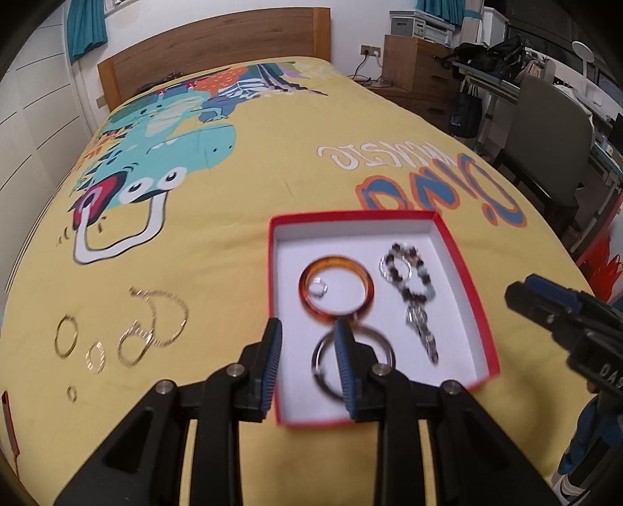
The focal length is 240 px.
How far away from the viewer does the point at (420, 245) sit? -> 27.6 cm
The point at (208, 237) — depth? -> 28.8 cm
How much distance lies between the point at (420, 245) and the point at (263, 465), point to point? -> 29.4 cm
The point at (223, 359) to the point at (227, 269), how far? -> 10.2 cm
Work out how far the point at (208, 237) is from the point at (165, 232). -> 7.9 cm
